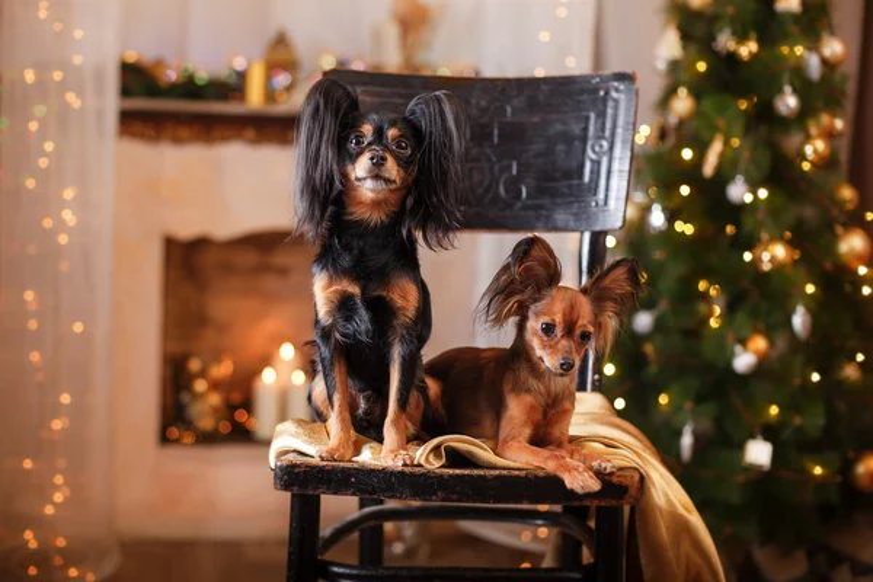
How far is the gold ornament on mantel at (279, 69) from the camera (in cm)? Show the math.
Edges: (278, 30), (285, 99)
Physical size ~ 20.5 cm
Size in the image = sqrt((285 - 278)**2 + (99 - 30)**2) = 69 px
Focal length ~ 1020 px
Depth = focal length * physical size / size in the image = 1020 * 20.5 / 69 = 303.0 cm
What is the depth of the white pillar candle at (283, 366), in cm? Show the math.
Edges: (285, 341), (285, 385)
Physical size ~ 13.5 cm
Size in the image = 385 - 341 = 44 px
Depth = focal length * physical size / size in the image = 1020 * 13.5 / 44 = 313.0 cm
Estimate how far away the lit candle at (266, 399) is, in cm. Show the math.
Edges: (267, 366), (267, 441)
Physical size ~ 23.1 cm
Size in the image = 441 - 366 = 75 px
Depth = focal length * physical size / size in the image = 1020 * 23.1 / 75 = 314.2 cm
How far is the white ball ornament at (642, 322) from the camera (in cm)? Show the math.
Edges: (643, 309), (643, 335)
Physical size ~ 6.4 cm
Size in the image = 335 - 309 = 26 px
Depth = focal length * physical size / size in the image = 1020 * 6.4 / 26 = 251.1 cm
